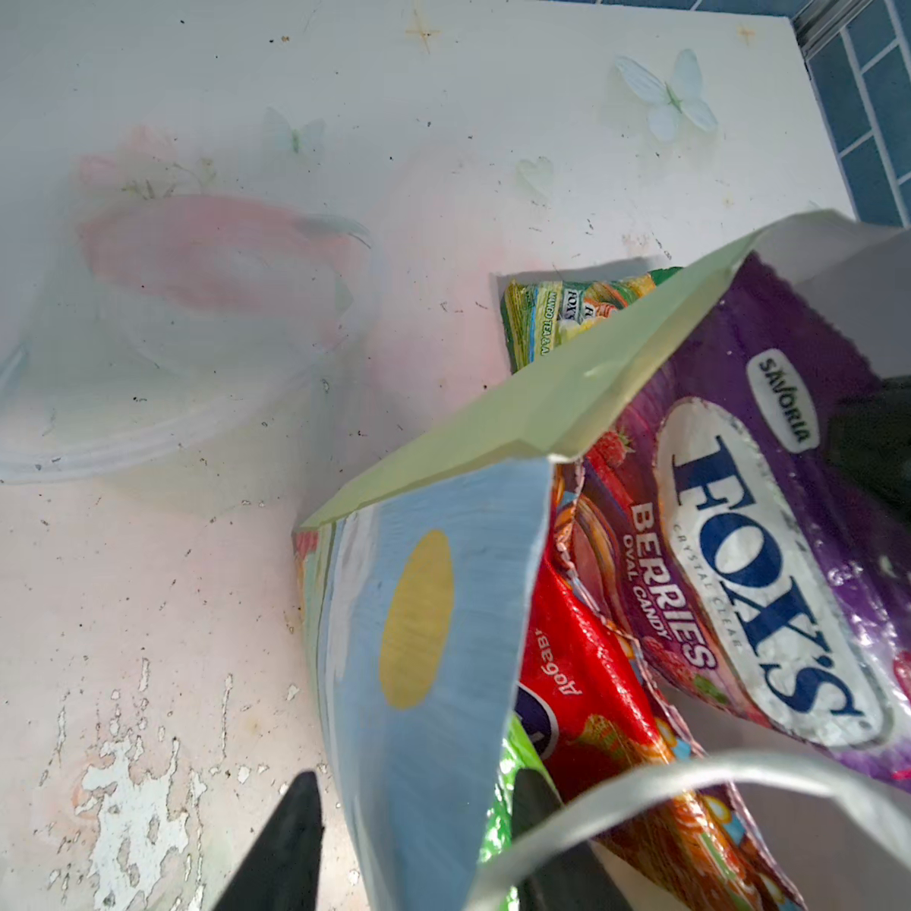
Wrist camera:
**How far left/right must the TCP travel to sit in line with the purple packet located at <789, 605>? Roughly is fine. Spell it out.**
Seventy-five millimetres right.

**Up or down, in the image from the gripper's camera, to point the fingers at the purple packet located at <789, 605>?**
Up.

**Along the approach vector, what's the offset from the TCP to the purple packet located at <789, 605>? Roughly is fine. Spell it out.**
Nineteen millimetres.

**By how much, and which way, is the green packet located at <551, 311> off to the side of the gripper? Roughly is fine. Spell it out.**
Ninety-three millimetres right.

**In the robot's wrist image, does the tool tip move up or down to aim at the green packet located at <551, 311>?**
Up.

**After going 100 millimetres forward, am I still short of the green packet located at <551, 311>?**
Yes.

